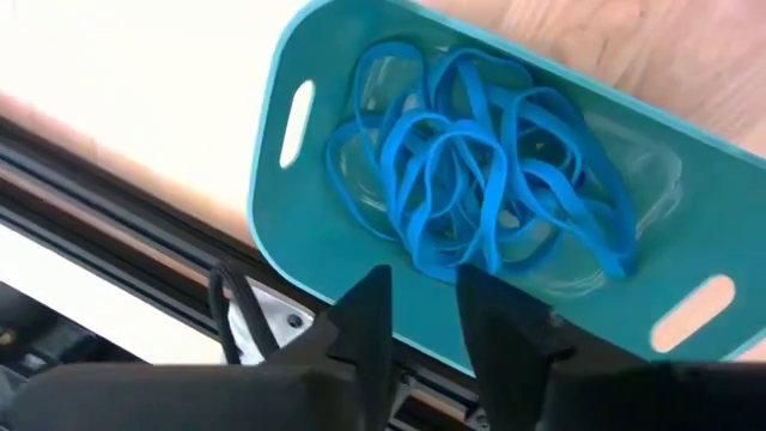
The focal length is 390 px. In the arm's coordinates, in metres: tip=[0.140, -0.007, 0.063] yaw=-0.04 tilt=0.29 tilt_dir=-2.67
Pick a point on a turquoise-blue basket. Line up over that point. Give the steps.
Turquoise-blue basket: at (480, 205)
Spot straight below the gripper: (443, 214)
Error right in the image ≈ 0.013 m
Error up in the image ≈ 0.003 m
Image right, in the arm's axes = (cos(yaw), sin(yaw)) = (cos(-0.04), sin(-0.04)) = (0.999, -0.040)
Image up, in the arm's axes = (-sin(yaw), cos(yaw)) = (0.040, 0.999)
Move = error right × image right + error up × image up = 0.013 × (0.999, -0.040) + 0.003 × (0.040, 0.999) = (0.013, 0.002) m
Target = tip + move = (0.140, -0.007) + (0.013, 0.002) = (0.153, -0.005) m
Length of the move = √(0.013² + 0.002²) = 0.013 m
Already lined up (within 0.02 m)? 0.013 < 0.02, so yes
